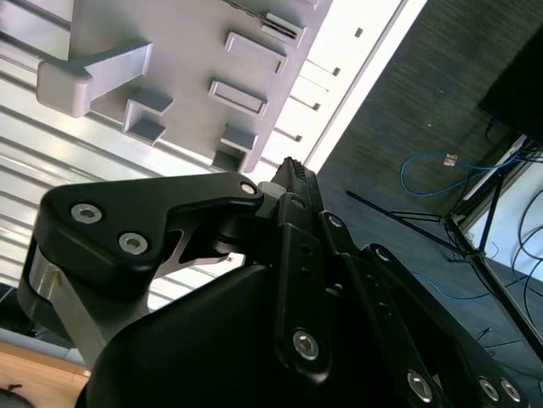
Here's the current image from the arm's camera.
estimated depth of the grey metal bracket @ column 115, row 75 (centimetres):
27.1
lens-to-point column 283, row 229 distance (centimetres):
10.2
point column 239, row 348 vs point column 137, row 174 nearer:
point column 239, row 348
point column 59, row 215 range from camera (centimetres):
7.3
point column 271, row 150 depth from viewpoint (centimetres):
38.1
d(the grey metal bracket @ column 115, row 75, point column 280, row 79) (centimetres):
15.0
